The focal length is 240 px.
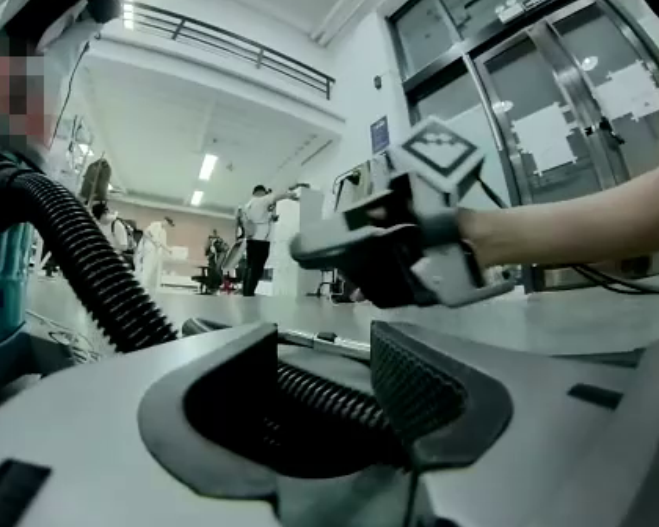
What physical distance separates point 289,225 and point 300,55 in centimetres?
305.8

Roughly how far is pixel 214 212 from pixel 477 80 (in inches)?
300.48

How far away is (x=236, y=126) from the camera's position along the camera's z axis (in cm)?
319.2

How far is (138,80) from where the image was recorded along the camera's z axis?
1.897 metres

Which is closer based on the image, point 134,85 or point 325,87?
point 134,85

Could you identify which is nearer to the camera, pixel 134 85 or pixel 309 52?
pixel 134 85

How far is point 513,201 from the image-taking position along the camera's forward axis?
1.705 metres

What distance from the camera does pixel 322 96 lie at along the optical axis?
338.3cm

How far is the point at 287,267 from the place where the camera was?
3.321 meters

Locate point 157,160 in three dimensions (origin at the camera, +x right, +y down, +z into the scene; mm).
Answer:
(-3853, -2116, 4208)

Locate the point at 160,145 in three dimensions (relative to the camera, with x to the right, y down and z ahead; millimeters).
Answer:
(-3336, -2169, 3629)

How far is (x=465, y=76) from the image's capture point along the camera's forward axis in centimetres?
200.7

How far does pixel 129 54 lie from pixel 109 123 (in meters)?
1.995

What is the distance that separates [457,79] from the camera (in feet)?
6.875

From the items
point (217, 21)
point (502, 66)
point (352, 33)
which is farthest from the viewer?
point (352, 33)

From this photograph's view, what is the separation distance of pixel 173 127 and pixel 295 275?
3.254 metres

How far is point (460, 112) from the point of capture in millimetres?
2136

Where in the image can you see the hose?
[93, 259]
